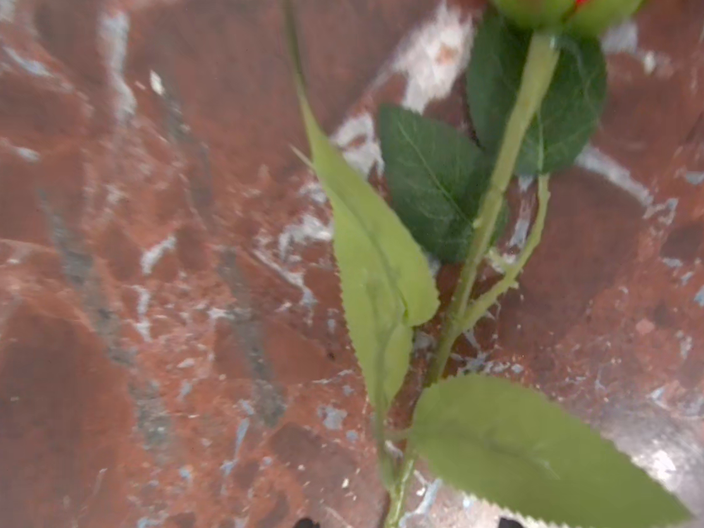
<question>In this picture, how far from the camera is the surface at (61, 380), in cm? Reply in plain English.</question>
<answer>The camera is separated from the surface at (61, 380) by 15.6 cm.</answer>
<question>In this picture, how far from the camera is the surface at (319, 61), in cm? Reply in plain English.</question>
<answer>The camera is separated from the surface at (319, 61) by 13.1 cm.</answer>
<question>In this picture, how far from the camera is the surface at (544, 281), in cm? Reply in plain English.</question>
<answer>The camera is separated from the surface at (544, 281) by 11.4 cm.</answer>
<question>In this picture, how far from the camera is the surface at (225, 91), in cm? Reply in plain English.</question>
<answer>The camera is separated from the surface at (225, 91) by 13.9 cm.</answer>
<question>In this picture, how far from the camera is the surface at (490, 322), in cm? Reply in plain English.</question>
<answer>The camera is separated from the surface at (490, 322) by 11.8 cm.</answer>
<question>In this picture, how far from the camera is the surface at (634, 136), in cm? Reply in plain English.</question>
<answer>The camera is separated from the surface at (634, 136) by 10.9 cm.</answer>
